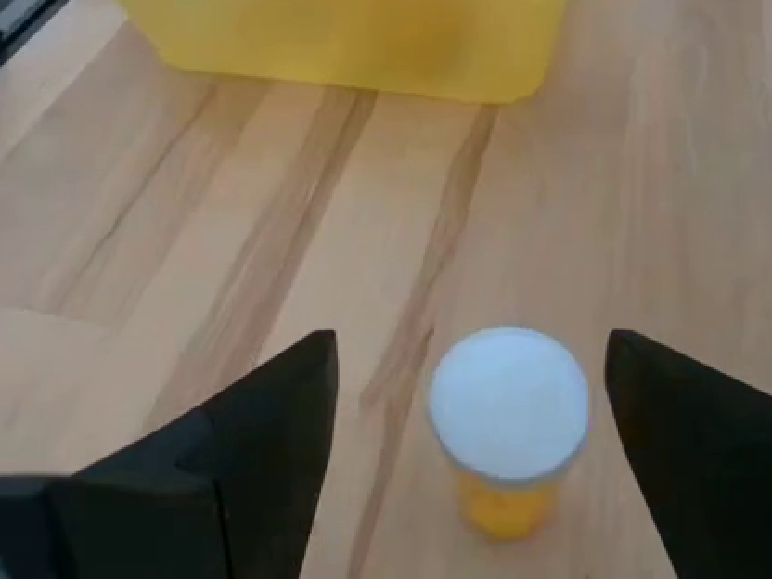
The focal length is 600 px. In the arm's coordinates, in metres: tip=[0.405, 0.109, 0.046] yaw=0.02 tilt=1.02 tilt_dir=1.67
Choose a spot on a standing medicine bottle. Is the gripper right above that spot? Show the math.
Standing medicine bottle: pixel (507, 418)
Going straight down, the gripper lands at: (471, 352)
Gap right in the picture ≈ 0.005 m
Gap up in the picture ≈ -0.016 m
Picture right, in the arm's axes = (cos(yaw), sin(yaw)) = (cos(0.02), sin(0.02)) = (1.000, 0.020)
Picture up, in the arm's axes = (-sin(yaw), cos(yaw)) = (-0.020, 1.000)
Move = gap right × picture right + gap up × picture up = 0.005 × (1.000, 0.020) + (-0.016) × (-0.020, 1.000) = (0.005, -0.016) m
Goal = tip + move = (0.405, 0.109) + (0.005, -0.016) = (0.410, 0.093) m
Distance to move = √(0.005² + (-0.016)²) = 0.017 m
Lined up (within 0.02 m)? 0.017 < 0.02, so yes
